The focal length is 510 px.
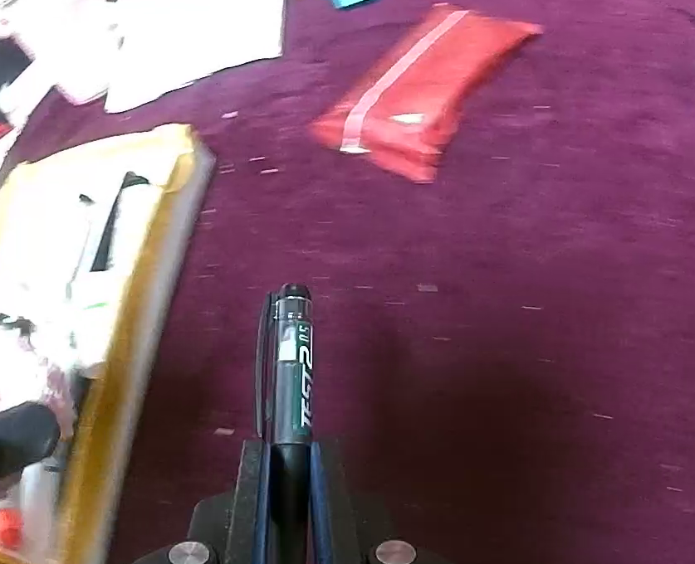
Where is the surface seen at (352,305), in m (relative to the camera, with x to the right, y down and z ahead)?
(0.003, 0.012, 0.263)

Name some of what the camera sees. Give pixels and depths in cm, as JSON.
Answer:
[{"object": "pen", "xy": [291, 396], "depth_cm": 12.6}, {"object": "cloth", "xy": [611, 347], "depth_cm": 21.4}]

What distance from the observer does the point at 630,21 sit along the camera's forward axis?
0.320 m

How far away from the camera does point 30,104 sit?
0.979 m

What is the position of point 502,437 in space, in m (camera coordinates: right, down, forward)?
(0.069, 0.066, 0.209)

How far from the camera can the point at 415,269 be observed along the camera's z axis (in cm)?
26.3

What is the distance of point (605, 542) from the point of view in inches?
6.79

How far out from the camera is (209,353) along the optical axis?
272 mm

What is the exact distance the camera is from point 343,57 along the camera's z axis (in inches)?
14.82

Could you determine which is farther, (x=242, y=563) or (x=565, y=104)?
(x=565, y=104)

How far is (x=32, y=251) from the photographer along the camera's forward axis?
13.65 inches

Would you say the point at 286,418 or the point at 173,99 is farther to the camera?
the point at 173,99

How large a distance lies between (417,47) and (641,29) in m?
0.186

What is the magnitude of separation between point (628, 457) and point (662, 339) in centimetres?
5.8

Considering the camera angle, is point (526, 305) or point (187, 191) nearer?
point (526, 305)

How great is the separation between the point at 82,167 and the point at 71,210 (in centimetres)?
3.7

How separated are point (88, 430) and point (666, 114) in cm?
38.2

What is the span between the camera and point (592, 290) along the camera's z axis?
0.757 ft
